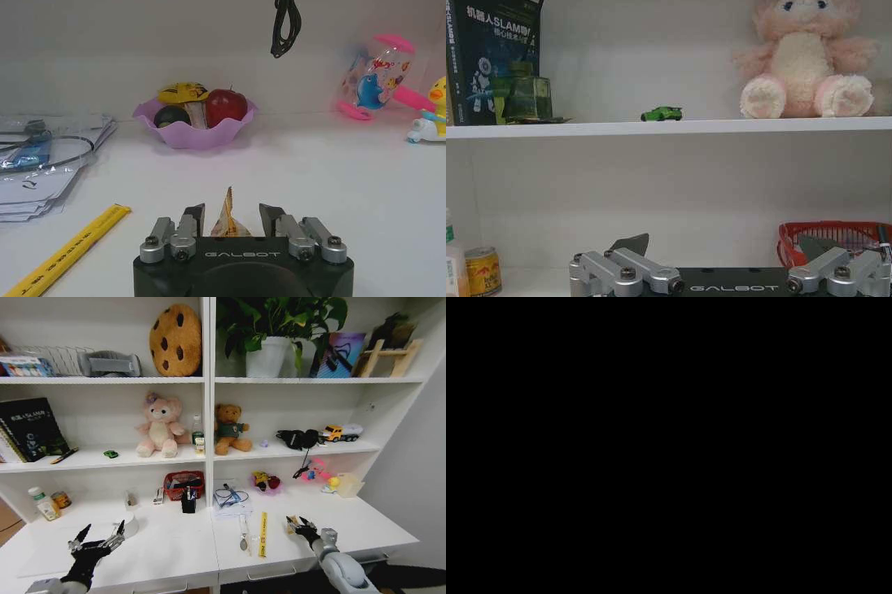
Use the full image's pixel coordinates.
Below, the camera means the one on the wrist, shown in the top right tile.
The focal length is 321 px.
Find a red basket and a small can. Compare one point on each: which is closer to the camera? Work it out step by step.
Red basket: pixel (853, 239), depth ~ 70.1 cm
Small can: pixel (483, 272), depth ~ 62.6 cm
Comparison: 62.6 < 70.1
Closer: small can
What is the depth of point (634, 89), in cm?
69.9
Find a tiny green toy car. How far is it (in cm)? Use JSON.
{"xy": [662, 113], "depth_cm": 51.8}
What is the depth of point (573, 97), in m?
0.710
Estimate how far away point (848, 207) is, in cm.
70.7
